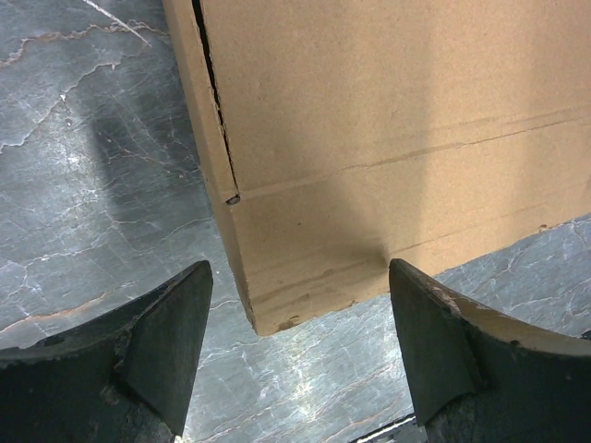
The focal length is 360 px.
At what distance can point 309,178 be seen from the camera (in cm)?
12.1

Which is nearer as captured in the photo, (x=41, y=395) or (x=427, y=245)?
(x=41, y=395)

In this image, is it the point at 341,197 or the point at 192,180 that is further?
the point at 192,180

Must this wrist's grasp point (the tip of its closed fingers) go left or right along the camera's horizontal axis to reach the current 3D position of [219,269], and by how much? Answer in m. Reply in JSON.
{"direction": "left", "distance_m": 0.040}

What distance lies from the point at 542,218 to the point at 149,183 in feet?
0.623

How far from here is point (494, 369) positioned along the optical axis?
6.7 centimetres

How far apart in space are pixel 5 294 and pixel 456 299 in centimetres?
18.1

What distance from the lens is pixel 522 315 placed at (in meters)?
0.311

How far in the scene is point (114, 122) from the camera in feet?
0.485

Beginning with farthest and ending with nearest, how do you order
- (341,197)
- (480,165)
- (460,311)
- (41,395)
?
(480,165), (341,197), (460,311), (41,395)

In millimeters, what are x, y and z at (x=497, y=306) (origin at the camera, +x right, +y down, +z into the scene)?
(160, 70, 292)

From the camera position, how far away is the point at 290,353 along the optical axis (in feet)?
0.744

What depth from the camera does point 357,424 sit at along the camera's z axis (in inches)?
10.95

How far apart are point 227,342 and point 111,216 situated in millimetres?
96

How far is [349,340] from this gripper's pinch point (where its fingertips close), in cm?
11.7

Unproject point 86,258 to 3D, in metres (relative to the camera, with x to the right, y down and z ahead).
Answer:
(-0.098, 0.017, 0.162)

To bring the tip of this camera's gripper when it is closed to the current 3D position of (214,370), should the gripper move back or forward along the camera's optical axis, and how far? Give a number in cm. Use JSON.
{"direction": "forward", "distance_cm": 6.1}

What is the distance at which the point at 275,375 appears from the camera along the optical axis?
0.229 m

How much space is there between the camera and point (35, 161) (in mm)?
142

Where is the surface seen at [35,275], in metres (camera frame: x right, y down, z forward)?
(-0.117, 0.024, 0.157)

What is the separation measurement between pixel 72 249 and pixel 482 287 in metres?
0.271

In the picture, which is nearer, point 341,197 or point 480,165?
point 341,197

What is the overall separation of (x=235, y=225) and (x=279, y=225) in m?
0.015

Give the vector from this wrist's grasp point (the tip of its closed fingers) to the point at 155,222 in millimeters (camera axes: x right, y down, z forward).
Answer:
(-66, -18, 19)

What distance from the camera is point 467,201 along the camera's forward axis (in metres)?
0.153

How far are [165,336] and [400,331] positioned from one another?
0.081m

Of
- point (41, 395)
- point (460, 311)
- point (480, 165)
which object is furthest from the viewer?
point (480, 165)
